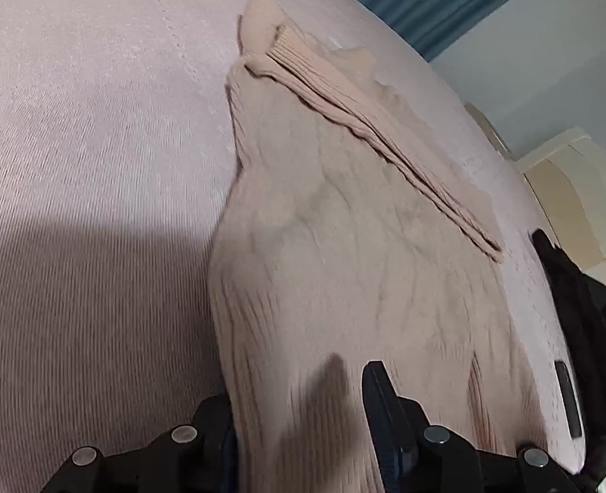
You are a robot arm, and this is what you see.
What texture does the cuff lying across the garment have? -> Ribbed lines
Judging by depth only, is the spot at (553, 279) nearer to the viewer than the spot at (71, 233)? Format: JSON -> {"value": false}
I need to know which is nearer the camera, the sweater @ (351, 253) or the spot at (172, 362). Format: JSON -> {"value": "spot at (172, 362)"}
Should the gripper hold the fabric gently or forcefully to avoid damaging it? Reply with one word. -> Gently
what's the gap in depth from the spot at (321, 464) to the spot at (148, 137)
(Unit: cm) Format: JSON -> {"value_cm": 4.2}
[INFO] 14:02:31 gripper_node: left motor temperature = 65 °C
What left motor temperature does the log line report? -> The log reports a left motor temperature of 65 °C.
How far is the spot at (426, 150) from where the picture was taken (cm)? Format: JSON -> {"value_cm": 35.4}
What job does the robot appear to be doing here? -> It seems to be folding a garment laid out on a bed.
